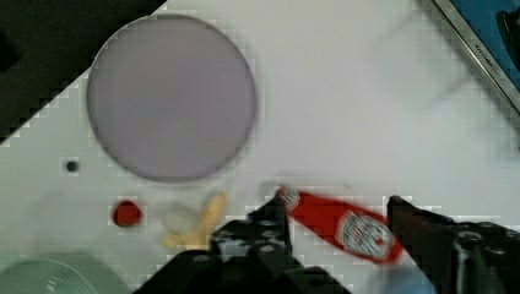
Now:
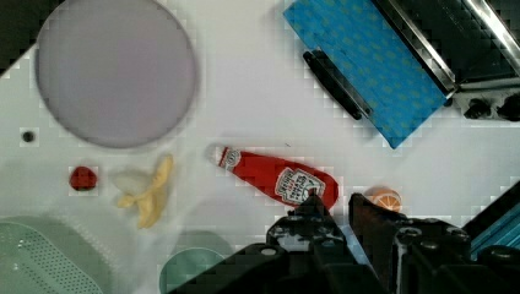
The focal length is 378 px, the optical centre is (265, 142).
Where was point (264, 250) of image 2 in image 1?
on the gripper
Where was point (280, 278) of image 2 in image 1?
on the gripper
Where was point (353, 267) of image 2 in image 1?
on the gripper
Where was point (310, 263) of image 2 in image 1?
on the gripper
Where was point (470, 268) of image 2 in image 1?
on the gripper
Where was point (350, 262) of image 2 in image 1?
on the gripper
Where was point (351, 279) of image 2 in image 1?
on the gripper
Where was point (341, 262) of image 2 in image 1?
on the gripper
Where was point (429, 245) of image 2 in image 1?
on the gripper
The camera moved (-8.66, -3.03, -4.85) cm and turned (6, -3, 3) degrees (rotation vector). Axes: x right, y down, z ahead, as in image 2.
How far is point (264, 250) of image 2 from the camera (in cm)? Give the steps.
In image 1: it moves with the camera, so can't triangulate
Depth by eye ≈ 10.7 cm
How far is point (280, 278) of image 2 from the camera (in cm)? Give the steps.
In image 1: it moves with the camera, so can't triangulate
Depth by eye ≈ 10.4 cm
